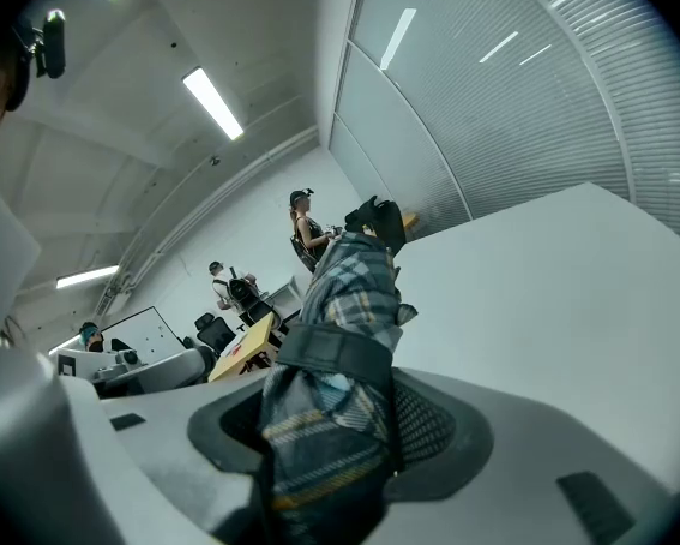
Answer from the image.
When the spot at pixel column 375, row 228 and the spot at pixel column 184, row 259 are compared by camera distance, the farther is the spot at pixel column 184, row 259.
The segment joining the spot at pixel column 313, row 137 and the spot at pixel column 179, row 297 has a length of 4.1 metres.
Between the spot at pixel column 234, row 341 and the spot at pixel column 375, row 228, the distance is 1.6 metres.
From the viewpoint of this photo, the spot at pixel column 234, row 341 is 1.4 metres away.
